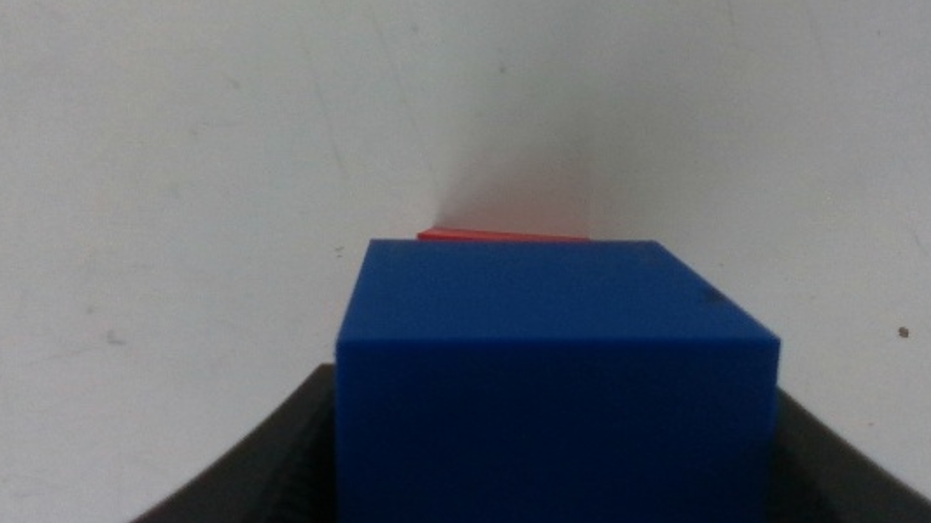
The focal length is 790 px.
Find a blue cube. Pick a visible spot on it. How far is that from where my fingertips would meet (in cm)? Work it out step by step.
Where the fingertips would meet: at (523, 441), depth ≈ 11.9 cm
Blue cube: at (559, 373), depth ≈ 10.1 cm
Forward = object depth - fingertip depth = 10.1 - 11.9 = -1.8 cm
Right of the fingertips ≈ 0.3 cm
Down from the fingertips ≈ -1.3 cm
Distance = sqrt(forward^2 + right^2 + down^2) = sqrt((-1.8)^2 + 0.3^2 + (-1.3)^2) = 2.2 cm
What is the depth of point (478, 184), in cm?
24.1
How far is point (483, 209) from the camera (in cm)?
24.1
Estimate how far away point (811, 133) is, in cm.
24.8
